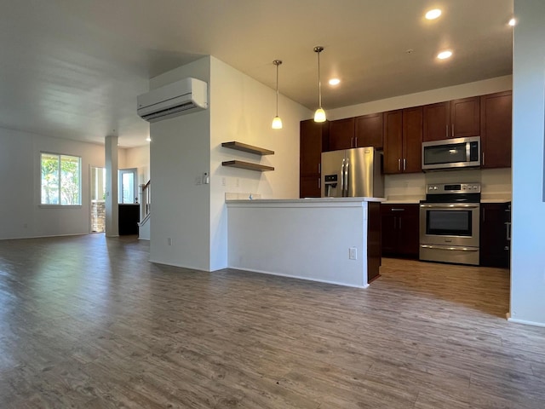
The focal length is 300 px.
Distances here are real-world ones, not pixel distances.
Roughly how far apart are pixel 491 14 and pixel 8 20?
4.93 meters

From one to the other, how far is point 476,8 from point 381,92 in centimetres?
231

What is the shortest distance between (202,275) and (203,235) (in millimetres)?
539

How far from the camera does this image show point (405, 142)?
5.09 m

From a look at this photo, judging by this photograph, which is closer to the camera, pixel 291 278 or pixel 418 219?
pixel 291 278

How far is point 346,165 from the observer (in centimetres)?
522

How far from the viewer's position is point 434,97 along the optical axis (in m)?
5.18

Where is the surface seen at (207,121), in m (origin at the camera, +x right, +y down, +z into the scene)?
(-0.85, -1.08, 3.97)

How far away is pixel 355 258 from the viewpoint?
3.27 meters

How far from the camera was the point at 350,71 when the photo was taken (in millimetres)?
4391

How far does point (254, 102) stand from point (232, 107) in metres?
0.53

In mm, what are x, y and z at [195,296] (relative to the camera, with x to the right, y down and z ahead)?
(-737, 883, 2906)

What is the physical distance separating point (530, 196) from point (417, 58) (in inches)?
102

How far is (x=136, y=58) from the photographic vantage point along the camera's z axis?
3994 millimetres

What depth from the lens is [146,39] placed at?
3.52 m

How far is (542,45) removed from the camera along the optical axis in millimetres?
2191

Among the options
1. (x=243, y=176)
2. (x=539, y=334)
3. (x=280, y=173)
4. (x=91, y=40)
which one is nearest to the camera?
(x=539, y=334)

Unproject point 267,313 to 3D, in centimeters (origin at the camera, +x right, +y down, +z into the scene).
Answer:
(-4, 89, 248)

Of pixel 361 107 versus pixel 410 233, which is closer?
pixel 410 233

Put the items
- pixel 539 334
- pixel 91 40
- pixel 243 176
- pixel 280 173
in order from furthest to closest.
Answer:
pixel 280 173 > pixel 243 176 > pixel 91 40 > pixel 539 334

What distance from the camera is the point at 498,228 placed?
13.7 ft

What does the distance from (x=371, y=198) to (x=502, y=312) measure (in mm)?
1512

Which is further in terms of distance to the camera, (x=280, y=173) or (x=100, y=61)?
(x=280, y=173)
